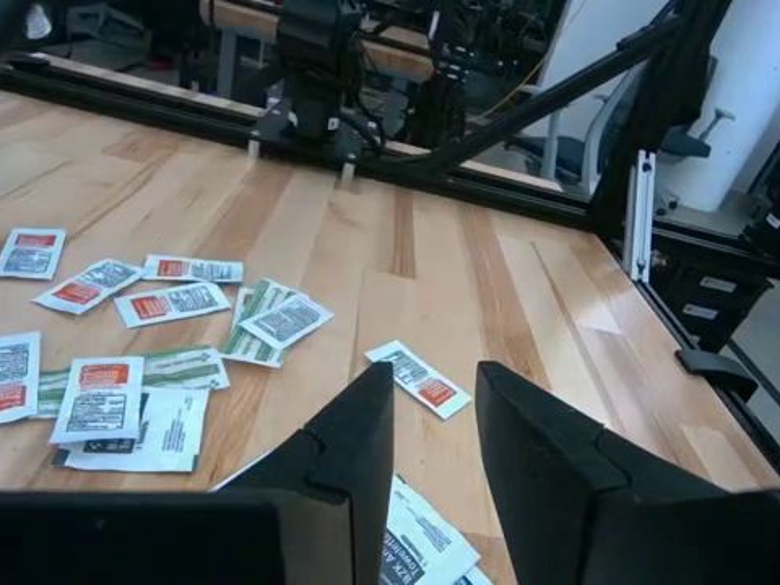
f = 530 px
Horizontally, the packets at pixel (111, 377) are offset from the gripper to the left.
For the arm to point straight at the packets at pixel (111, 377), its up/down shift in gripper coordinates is 7.1 cm down.
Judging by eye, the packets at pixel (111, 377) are 26.1 cm from the camera.
